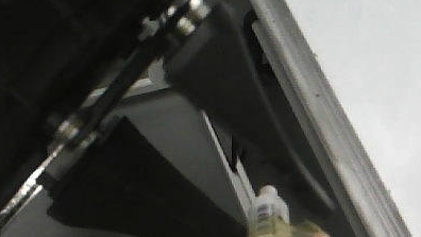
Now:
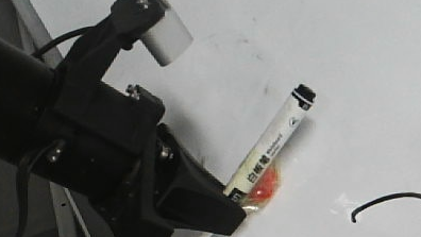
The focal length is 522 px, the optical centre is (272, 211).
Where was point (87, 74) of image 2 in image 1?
out of view
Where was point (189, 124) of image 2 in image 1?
out of view
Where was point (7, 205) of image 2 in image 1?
hidden
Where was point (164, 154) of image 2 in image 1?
out of view
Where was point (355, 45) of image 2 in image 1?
out of view
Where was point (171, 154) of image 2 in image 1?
out of view
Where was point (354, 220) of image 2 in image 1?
out of view
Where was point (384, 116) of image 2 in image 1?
out of view
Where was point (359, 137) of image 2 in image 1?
out of view
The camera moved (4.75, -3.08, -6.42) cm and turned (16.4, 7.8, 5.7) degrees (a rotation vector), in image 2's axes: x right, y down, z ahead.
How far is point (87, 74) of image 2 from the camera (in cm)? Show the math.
Match in image 1: out of view, so can't triangulate
Depth by eye ≈ 26.0 cm
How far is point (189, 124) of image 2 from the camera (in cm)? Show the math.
Match in image 1: out of view, so can't triangulate
Depth by eye ≈ 42.1 cm
